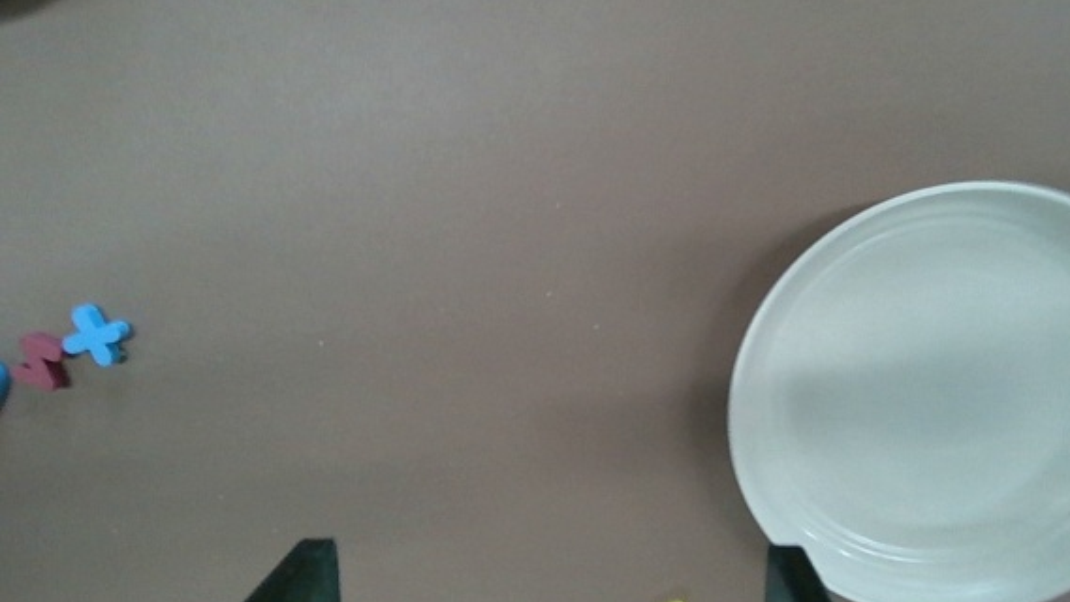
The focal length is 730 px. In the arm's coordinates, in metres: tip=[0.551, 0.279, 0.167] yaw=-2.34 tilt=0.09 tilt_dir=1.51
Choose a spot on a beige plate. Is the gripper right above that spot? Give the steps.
Beige plate: at (969, 396)
Where the gripper would land: (607, 356)
Gap right in the picture ≈ 0.165 m
Gap up in the picture ≈ -0.017 m
Picture right, in the arm's axes = (cos(yaw), sin(yaw)) = (cos(-2.34), sin(-2.34)) = (-0.696, -0.718)
Picture up, in the arm's axes = (-sin(yaw), cos(yaw)) = (0.718, -0.696)
Move = gap right × picture right + gap up × picture up = 0.165 × (-0.696, -0.718) + (-0.017) × (0.718, -0.696) = (-0.127, -0.107) m
New position = tip + move = (0.551, 0.279) + (-0.127, -0.107) = (0.424, 0.172) m
Distance to move = √((-0.127)² + (-0.107)²) = 0.166 m
Lined up (within 0.02 m)? 0.166 ≥ 0.02, so no
